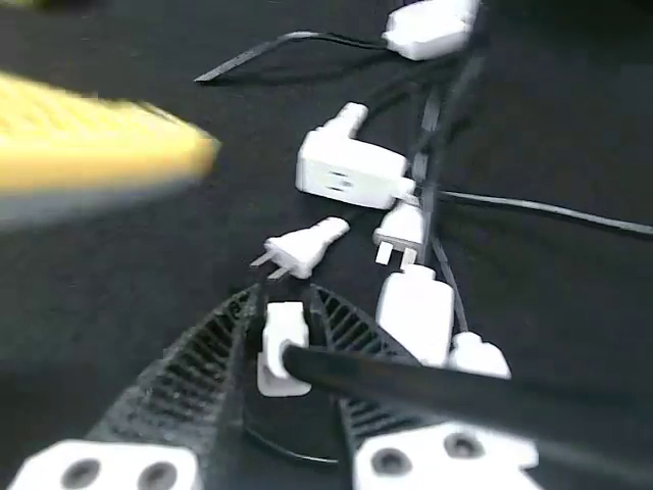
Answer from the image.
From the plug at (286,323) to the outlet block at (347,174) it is 12.4 cm.
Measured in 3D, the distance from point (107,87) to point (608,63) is 32.4 cm.
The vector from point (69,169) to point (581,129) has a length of 29.9 cm.
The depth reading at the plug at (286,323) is 12.1 cm.
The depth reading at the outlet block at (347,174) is 23.0 cm.
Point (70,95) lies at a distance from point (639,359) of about 33.4 cm.
